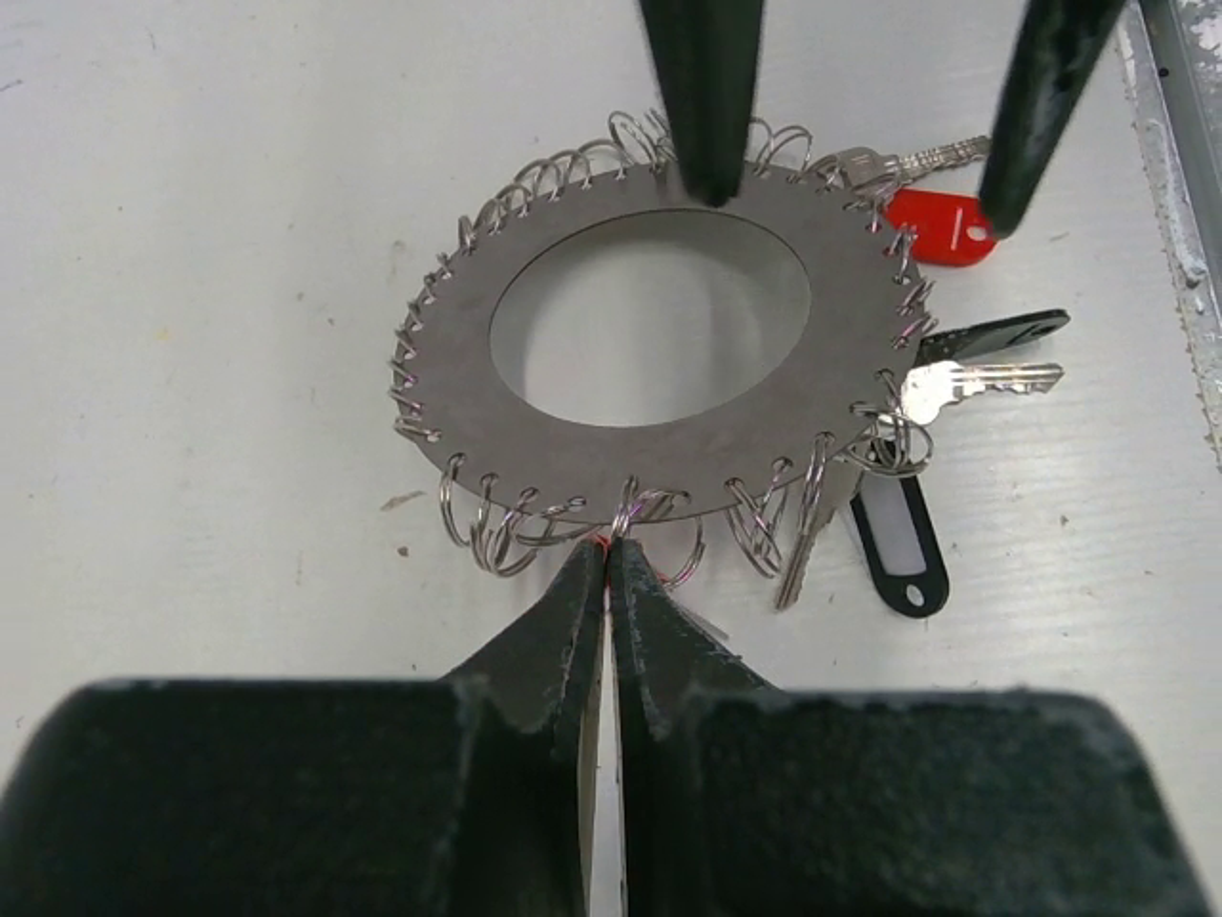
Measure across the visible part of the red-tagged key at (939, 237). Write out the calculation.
Physical span: about 2.0 cm
Endpoints: (936, 264), (946, 194)
Span in the image = sqrt((946 - 936)^2 + (264 - 194)^2) = 71 px
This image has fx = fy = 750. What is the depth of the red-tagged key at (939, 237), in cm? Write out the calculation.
Distance = focal length * physical span / span in the image = 750 * 2.0 / 71 = 21.1 cm
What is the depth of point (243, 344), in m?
0.262
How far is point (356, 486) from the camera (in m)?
0.242
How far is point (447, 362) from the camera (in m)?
0.193
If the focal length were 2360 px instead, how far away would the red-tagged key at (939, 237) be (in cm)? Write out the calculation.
Distance = focal length * physical span / span in the image = 2360 * 2.0 / 71 = 66.5 cm
